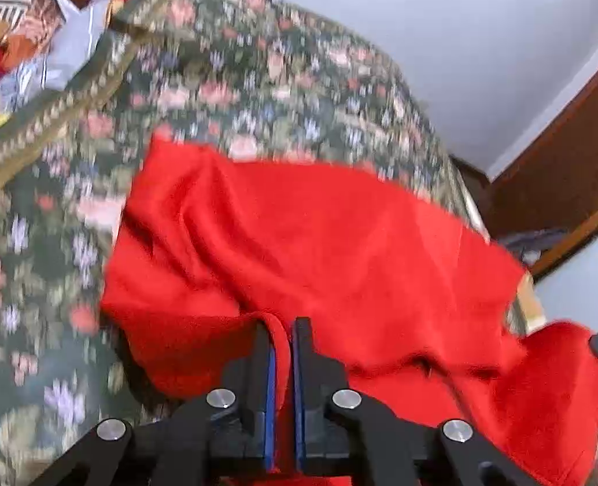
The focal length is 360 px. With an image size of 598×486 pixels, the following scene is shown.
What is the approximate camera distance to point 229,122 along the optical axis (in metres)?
0.431

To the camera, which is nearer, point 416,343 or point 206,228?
point 416,343

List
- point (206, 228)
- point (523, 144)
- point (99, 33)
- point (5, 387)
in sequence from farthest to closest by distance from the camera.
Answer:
point (523, 144)
point (99, 33)
point (206, 228)
point (5, 387)

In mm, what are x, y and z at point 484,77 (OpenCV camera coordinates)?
(1019, -896, 1596)

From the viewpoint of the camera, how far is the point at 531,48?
1.422 metres

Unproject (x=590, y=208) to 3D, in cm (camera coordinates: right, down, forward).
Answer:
(157.3, -17.9, 143.0)

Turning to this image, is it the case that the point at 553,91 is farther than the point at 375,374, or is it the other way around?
the point at 553,91

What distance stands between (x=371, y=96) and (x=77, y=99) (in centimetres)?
48.8

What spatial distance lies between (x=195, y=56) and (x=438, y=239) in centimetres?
42.1

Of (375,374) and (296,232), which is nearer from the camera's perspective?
(375,374)

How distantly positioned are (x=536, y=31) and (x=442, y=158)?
1.488 meters

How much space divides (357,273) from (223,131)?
0.827 feet

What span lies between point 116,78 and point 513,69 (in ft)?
6.529

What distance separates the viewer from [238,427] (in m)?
0.070

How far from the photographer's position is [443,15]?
4.256 ft

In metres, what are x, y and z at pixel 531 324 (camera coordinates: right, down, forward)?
(0.376, 0.131, 0.472)

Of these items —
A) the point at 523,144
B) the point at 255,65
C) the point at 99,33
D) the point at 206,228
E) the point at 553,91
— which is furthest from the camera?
the point at 523,144

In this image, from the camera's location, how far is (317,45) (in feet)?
2.135

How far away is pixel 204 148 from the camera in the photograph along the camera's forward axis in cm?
34.9

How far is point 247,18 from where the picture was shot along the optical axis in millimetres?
528

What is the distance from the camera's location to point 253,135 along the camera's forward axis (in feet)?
1.431

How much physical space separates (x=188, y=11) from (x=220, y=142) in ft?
0.800

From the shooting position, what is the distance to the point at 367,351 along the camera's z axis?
0.247 meters
